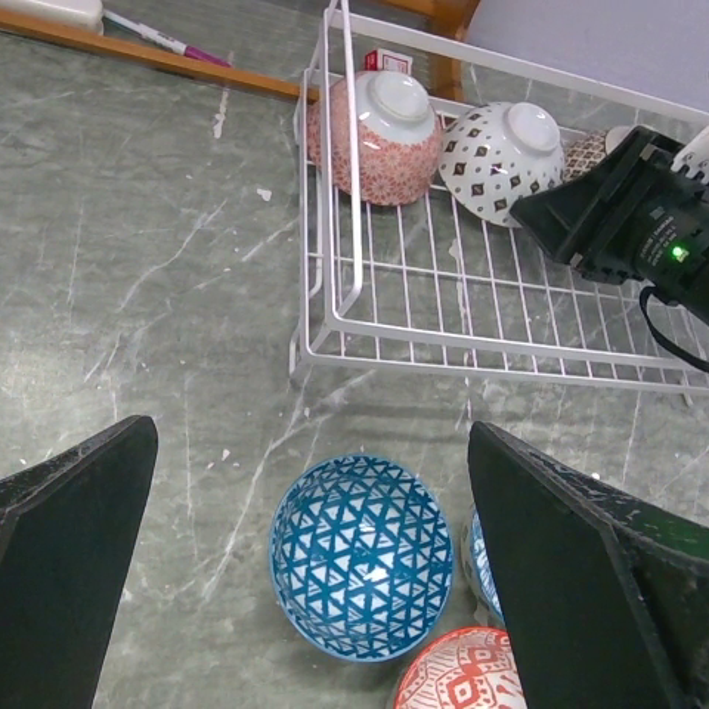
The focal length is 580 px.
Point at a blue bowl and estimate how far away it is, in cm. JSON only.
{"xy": [361, 535], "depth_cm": 37.0}
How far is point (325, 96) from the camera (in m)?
0.398
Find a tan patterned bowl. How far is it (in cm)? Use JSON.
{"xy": [399, 126], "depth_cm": 42.1}
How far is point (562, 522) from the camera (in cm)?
9.0
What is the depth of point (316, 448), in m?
0.415
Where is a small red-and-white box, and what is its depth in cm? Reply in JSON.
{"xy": [380, 59], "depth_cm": 54.3}
